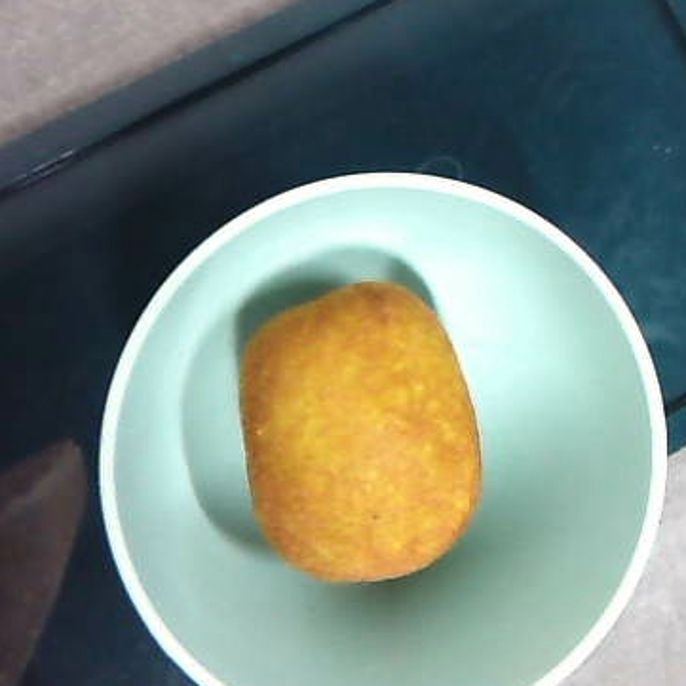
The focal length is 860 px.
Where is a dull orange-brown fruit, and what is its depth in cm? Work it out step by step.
Location: (358, 434)
Edge pixels: (342, 287), (379, 581)
Span in pixels = sqrt((379 - 342)^2 + (581 - 287)^2) = 296 px
Physical span: about 6.9 cm
Depth = focal length * physical span / span in pixels = 860 * 6.9 / 296 = 20.0 cm
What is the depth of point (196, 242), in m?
0.240
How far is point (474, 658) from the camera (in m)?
0.199
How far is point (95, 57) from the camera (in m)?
0.244
